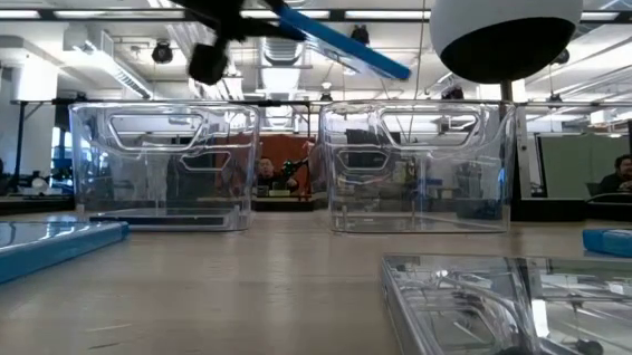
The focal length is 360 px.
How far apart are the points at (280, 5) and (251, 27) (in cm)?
4.0
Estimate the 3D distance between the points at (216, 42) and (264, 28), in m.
0.06
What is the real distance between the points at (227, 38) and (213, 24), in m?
0.06
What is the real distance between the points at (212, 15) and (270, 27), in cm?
6.5
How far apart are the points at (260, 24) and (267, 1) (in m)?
0.02
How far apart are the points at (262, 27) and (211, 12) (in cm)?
5.8
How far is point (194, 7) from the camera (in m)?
0.39
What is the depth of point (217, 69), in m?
0.39
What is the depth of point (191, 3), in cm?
39.0
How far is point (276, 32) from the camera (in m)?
0.40
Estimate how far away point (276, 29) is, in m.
0.40
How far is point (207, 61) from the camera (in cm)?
39.1
